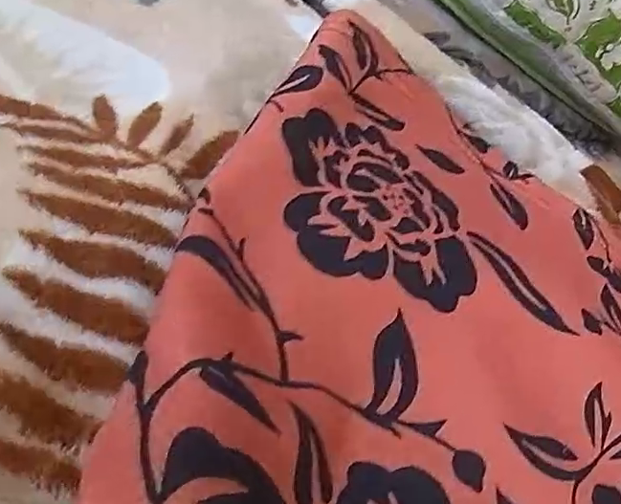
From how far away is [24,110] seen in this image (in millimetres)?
194

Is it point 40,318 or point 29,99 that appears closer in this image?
point 40,318

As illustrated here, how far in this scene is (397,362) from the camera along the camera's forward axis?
0.507ft

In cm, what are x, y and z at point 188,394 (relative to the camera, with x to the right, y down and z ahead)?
(-2.5, 2.7, 11.3)

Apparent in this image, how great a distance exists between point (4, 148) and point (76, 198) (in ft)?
0.117

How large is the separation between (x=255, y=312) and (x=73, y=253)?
61 mm

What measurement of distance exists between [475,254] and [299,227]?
0.210ft

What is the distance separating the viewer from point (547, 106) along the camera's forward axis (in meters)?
0.409

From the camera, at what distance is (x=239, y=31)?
0.941ft

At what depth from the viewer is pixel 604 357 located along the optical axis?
0.190 m

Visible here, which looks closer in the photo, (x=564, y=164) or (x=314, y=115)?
(x=314, y=115)

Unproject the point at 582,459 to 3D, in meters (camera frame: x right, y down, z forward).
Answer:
(0.085, 0.063, 0.161)

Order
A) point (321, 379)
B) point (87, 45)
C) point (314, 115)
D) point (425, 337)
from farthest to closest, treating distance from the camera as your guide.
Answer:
point (87, 45) → point (314, 115) → point (425, 337) → point (321, 379)

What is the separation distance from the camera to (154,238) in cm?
17.7

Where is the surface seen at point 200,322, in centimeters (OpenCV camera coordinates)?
(-2.4, 1.5, 12.8)

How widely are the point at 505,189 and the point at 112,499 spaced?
0.206m

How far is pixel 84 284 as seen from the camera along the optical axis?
0.157 m

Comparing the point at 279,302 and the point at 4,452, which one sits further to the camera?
the point at 279,302

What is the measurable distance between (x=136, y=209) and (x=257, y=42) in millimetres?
142

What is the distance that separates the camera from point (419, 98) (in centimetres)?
24.5

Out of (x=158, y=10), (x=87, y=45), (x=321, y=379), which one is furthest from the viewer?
(x=158, y=10)

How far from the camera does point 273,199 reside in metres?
0.170

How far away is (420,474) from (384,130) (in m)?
0.129
